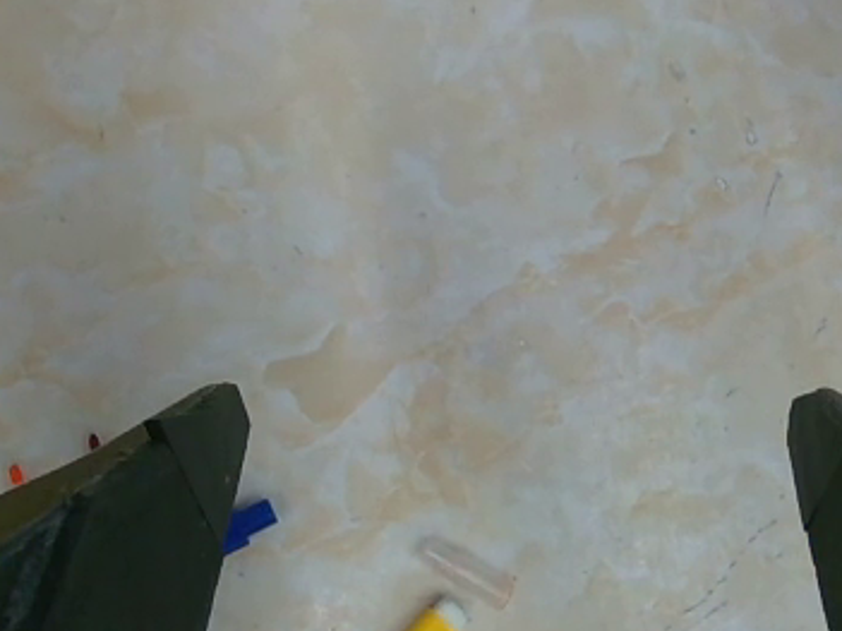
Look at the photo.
Which way should the blue cap at [253, 519] be pushed to move it toward the middle of the photo, right or left?
[1] right
[2] left
-> 1
To tow the blue cap at [253, 519] toward the nearer side edge of the picture, do you pull it left?
[1] yes
[2] no
-> 1
